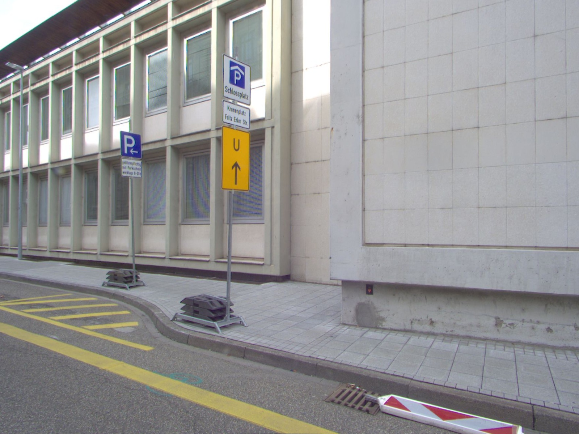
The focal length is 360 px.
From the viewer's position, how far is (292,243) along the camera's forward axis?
9517 mm

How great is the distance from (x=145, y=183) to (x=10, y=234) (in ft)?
36.4

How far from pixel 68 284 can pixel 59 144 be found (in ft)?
29.7

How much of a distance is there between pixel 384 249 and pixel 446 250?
80 cm

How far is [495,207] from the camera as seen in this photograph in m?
4.62

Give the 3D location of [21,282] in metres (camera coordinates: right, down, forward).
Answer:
(-8.03, 1.88, 10.39)

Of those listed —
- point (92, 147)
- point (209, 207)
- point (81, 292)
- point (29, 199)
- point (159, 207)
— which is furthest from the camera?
point (29, 199)

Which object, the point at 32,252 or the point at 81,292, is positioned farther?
the point at 32,252

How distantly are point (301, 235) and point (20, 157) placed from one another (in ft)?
54.3

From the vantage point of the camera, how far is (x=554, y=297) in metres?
4.40

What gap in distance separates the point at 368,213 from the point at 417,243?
800 mm

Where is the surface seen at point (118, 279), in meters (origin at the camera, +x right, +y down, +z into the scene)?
(-4.32, 1.51, 8.82)

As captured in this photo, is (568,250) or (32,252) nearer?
(568,250)

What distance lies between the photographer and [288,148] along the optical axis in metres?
9.47

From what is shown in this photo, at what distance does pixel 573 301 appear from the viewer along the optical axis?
4312 mm

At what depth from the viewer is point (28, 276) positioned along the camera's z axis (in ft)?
34.9

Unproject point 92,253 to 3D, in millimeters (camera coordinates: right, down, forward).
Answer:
(-7643, 1361, 13516)

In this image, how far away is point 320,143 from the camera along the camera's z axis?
918 centimetres

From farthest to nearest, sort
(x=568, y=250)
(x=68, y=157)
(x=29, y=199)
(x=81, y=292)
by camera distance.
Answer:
(x=29, y=199)
(x=68, y=157)
(x=81, y=292)
(x=568, y=250)

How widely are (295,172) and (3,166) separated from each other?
18.0 metres

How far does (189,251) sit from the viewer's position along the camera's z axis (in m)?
11.3

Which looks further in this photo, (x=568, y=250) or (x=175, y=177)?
(x=175, y=177)

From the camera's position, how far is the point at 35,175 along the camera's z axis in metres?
16.5
